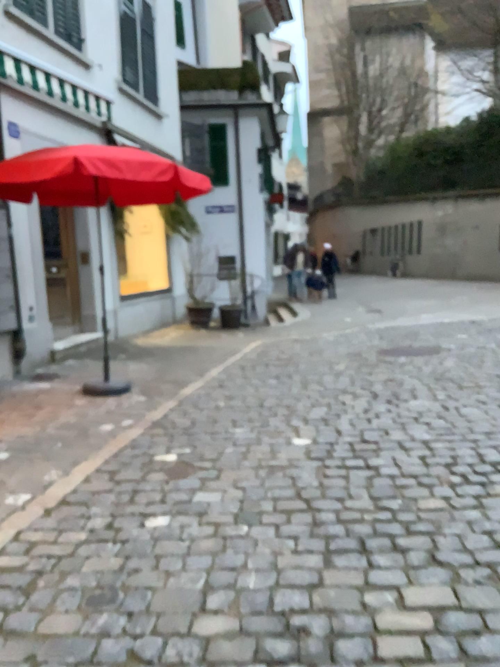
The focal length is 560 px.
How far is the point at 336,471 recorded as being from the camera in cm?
314

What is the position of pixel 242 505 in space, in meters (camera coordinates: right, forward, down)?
(-0.03, 2.80, 0.90)

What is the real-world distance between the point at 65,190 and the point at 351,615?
3491 millimetres

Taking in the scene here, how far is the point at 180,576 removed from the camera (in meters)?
2.22

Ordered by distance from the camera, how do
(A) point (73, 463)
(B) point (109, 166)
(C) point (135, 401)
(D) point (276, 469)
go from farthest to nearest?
1. (C) point (135, 401)
2. (B) point (109, 166)
3. (A) point (73, 463)
4. (D) point (276, 469)

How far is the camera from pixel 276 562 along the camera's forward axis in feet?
7.43

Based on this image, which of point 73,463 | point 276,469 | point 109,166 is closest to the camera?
point 276,469

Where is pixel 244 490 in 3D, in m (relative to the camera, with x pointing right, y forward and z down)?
(-0.02, 2.98, 0.87)

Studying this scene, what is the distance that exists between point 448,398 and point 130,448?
2499mm

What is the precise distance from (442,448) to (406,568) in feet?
4.48

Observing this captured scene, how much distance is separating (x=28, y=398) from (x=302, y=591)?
3.45 m

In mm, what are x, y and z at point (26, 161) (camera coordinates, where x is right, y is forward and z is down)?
(-1687, 4223, -1245)

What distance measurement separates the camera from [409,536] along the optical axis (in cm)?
239

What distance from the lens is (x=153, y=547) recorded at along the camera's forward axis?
2447 mm

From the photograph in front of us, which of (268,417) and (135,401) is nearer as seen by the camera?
(268,417)

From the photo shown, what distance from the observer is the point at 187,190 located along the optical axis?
4.55 meters

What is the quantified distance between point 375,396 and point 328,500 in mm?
1971

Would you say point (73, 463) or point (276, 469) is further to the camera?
point (73, 463)

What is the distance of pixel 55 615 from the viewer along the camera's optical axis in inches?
80.0

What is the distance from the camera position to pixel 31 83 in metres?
3.83

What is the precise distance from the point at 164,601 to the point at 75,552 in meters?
0.59

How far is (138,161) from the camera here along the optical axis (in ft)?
14.4

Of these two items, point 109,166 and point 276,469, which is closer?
point 276,469
